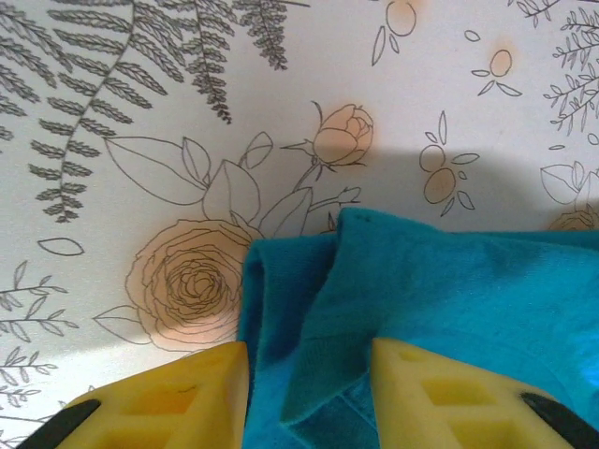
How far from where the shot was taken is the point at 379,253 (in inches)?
3.97

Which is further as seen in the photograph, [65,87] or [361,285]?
[361,285]

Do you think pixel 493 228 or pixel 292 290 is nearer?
pixel 292 290

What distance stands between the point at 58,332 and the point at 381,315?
0.085 metres

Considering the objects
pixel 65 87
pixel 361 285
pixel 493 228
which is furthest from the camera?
pixel 493 228

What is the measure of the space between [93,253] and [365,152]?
78 mm

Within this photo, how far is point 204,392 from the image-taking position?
0.219 ft

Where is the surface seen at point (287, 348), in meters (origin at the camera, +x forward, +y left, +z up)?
(0.104, 0.004, -0.035)

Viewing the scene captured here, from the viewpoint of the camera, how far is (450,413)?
5.9 cm

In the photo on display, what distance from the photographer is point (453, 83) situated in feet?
0.362

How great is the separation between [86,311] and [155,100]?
2.22 inches

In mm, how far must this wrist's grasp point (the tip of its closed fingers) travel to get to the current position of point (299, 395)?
11

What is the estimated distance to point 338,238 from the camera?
0.104 meters

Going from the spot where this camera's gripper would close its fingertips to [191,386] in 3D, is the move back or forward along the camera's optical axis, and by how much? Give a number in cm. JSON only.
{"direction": "back", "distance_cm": 2.3}

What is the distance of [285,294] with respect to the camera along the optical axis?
3.90 inches

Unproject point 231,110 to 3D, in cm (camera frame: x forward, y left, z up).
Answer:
(9.1, 1.8, 2.9)

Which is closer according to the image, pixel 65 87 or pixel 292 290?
pixel 65 87

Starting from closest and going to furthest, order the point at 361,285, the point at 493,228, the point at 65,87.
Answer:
the point at 65,87, the point at 361,285, the point at 493,228

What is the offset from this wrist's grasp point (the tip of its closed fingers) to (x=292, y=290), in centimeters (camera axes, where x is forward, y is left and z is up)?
(0.6, 0.5, 1.6)

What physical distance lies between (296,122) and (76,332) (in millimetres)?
80

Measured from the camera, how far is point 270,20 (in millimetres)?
88

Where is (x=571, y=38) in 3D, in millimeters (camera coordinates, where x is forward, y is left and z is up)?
(121, -90, 62)

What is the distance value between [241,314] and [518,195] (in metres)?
0.108

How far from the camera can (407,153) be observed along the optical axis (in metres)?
0.112

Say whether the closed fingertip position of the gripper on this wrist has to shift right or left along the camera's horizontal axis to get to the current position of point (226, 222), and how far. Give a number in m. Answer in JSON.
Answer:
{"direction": "left", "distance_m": 0.023}

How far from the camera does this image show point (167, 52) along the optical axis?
0.082m
